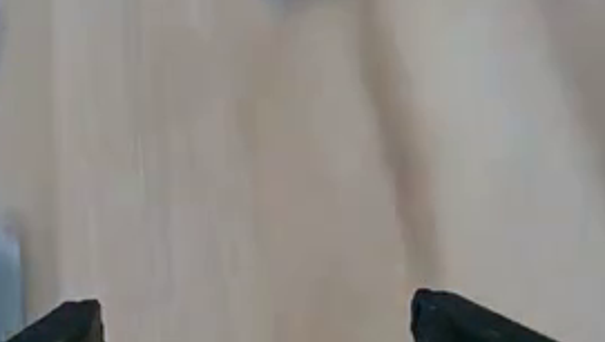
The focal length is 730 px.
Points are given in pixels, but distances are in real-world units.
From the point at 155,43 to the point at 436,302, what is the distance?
195mm

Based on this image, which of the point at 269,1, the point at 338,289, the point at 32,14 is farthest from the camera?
the point at 32,14

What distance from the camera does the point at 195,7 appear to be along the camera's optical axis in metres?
0.264

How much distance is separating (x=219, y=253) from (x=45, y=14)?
16.6 centimetres

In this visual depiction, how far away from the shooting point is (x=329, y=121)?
0.709 ft

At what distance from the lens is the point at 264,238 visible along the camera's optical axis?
21.6cm

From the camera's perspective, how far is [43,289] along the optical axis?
0.872 feet

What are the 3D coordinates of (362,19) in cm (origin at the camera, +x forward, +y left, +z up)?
(22.0, -1.7, 4.5)

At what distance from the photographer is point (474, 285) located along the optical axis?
0.586 ft

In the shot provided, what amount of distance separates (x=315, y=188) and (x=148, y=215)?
0.220 feet

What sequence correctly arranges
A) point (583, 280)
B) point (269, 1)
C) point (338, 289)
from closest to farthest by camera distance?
point (583, 280), point (338, 289), point (269, 1)

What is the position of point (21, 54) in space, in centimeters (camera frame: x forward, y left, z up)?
(32.3, 13.1, 5.5)

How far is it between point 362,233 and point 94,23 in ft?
0.535

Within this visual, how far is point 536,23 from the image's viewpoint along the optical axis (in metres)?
0.191

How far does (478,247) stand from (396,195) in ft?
0.086

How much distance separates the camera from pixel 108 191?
0.261 metres

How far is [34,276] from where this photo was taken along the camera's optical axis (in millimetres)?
271

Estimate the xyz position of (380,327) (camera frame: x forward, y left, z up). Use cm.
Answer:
(18.8, -1.9, -4.0)

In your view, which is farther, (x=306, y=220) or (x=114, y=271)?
(x=114, y=271)

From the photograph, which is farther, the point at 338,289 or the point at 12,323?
the point at 12,323

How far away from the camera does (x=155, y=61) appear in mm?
268

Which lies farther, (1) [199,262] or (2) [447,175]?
(1) [199,262]

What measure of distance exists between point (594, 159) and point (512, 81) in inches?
1.13
